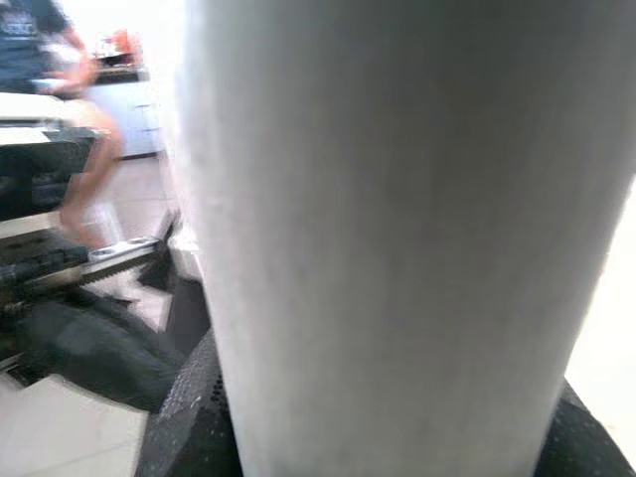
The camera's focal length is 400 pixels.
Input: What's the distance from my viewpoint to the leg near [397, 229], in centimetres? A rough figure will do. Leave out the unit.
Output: 4
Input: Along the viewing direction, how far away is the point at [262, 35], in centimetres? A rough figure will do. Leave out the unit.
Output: 4
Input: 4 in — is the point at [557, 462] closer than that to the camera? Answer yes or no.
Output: yes
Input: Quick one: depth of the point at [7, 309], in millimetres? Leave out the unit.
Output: 139
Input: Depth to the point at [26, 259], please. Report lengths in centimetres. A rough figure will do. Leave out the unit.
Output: 15
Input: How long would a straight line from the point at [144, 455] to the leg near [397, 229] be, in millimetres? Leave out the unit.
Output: 49
